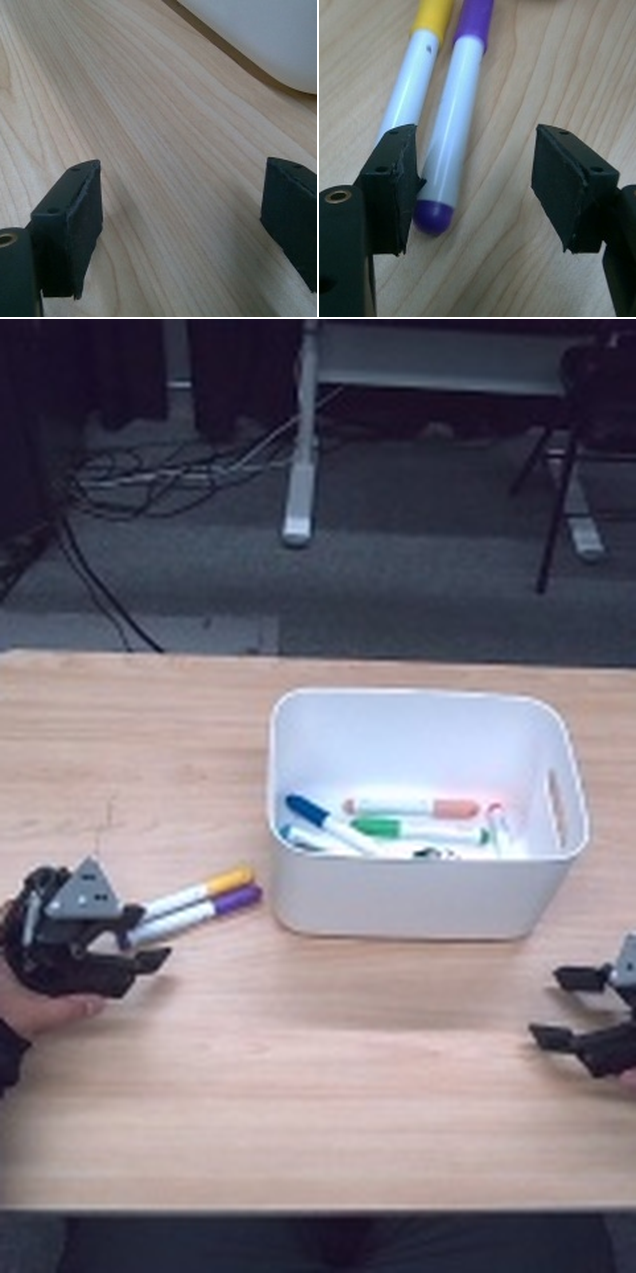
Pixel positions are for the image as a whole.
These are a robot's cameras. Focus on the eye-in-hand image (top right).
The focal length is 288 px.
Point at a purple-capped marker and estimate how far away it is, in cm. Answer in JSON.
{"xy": [453, 132], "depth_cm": 11.3}
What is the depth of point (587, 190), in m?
0.07
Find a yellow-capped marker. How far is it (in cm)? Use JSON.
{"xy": [413, 80], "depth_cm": 12.7}
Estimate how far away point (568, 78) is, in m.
0.14
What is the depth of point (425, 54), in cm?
13.3
